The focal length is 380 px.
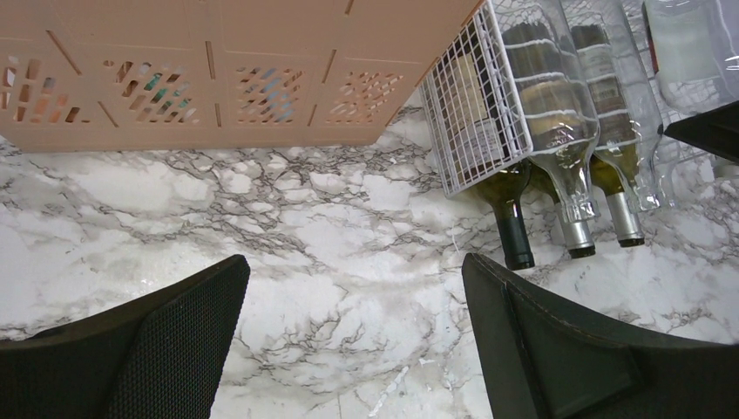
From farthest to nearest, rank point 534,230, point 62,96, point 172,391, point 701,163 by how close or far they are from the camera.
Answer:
point 701,163 → point 534,230 → point 62,96 → point 172,391

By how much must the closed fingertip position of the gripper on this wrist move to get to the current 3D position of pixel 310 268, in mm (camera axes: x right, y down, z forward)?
(-55, 36, 232)

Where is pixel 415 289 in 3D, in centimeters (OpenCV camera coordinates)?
(4.6, 8.2, 41.1)

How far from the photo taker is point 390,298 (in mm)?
400

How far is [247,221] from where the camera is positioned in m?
0.37

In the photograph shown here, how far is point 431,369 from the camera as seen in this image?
0.40 m

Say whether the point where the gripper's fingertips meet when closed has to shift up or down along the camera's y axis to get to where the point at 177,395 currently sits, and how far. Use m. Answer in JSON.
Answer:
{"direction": "down", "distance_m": 0.026}

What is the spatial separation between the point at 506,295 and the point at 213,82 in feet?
0.83

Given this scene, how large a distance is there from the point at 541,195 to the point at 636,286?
187mm

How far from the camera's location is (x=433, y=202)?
44.3cm

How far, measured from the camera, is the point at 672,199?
577 mm

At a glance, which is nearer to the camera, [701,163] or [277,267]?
[277,267]

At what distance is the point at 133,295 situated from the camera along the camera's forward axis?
0.33m

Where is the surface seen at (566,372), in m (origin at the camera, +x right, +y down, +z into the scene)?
(0.039, 0.032, 0.075)

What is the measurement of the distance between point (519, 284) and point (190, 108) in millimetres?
289

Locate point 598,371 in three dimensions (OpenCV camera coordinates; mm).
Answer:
(39, 27, 65)

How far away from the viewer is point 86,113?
285mm

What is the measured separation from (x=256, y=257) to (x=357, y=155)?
0.16 meters

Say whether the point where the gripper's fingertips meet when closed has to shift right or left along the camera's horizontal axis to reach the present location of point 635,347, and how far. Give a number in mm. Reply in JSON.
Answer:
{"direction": "right", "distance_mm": 47}

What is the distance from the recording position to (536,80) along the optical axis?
384 millimetres

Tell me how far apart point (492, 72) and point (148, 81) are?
0.28m

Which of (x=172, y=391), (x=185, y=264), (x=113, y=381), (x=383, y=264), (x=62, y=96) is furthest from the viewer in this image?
(x=383, y=264)

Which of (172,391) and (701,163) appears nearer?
(172,391)

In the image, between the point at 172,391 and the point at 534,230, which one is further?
the point at 534,230

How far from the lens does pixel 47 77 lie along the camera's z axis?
0.784 feet

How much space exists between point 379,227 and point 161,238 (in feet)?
0.70

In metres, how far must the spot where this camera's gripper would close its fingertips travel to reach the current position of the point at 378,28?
0.17
